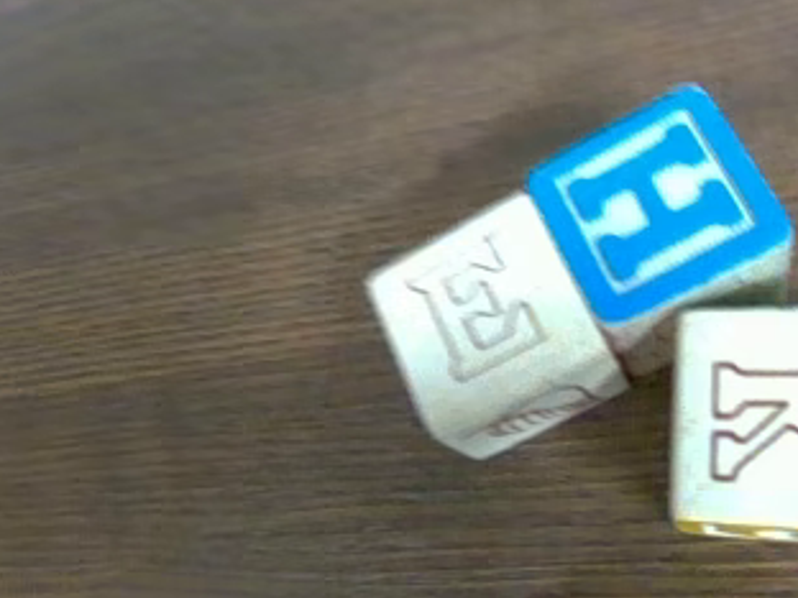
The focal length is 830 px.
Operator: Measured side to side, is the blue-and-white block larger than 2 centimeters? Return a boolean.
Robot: true
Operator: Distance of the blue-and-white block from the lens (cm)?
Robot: about 12.5 centimeters
